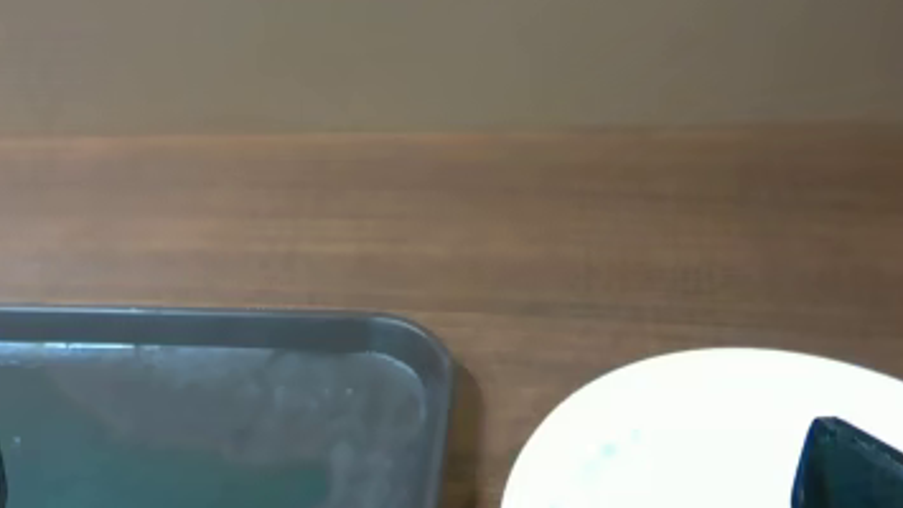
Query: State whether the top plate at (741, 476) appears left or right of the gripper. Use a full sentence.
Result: Relative to my fingers, the top plate at (741, 476) is on my right.
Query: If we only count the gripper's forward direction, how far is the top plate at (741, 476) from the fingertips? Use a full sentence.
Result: Counting only the direction the gripper points, the top plate at (741, 476) is ahead of the jaw tips by 6.3 inches.
